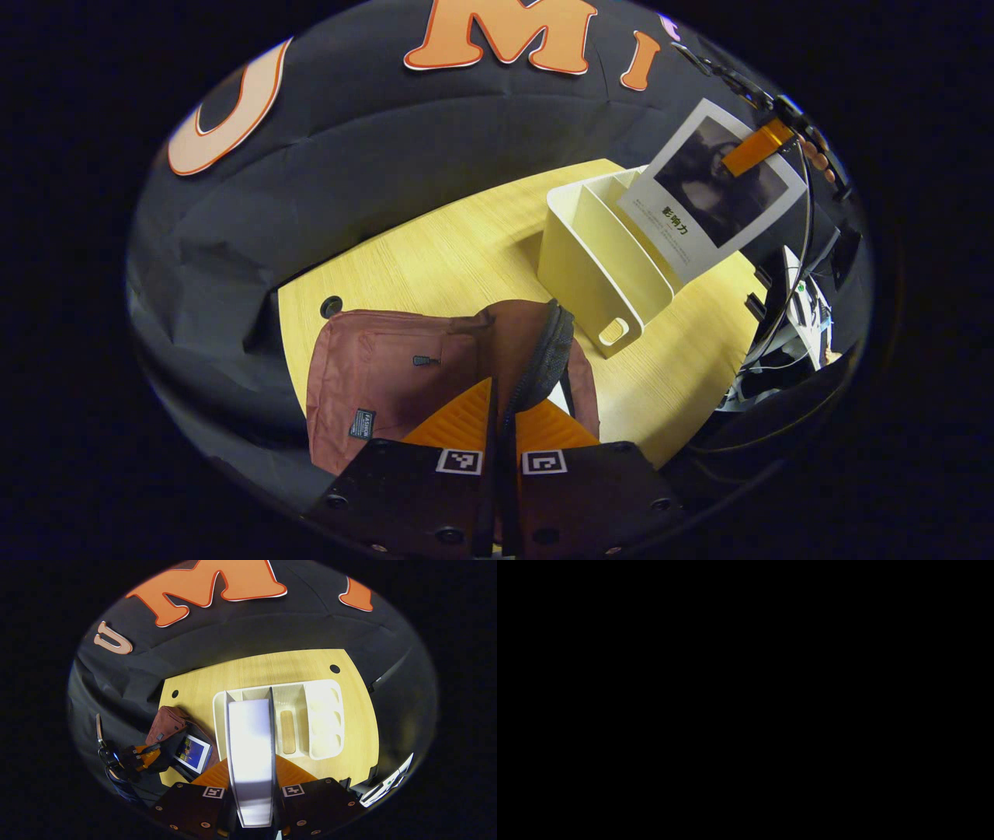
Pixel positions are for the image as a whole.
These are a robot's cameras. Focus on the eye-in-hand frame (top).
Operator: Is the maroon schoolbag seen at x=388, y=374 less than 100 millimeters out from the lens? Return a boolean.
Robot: False
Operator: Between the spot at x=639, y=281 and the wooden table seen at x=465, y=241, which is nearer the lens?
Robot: The spot at x=639, y=281.
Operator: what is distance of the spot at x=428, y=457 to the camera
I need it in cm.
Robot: Approx. 6.2 centimeters.
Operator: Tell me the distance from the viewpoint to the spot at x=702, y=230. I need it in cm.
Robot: Approx. 23.3 centimeters.
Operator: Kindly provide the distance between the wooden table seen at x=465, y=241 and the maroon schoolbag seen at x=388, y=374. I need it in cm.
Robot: Approx. 33.3 centimeters.
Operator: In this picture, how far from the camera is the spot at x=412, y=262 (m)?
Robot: Approx. 0.477 meters.
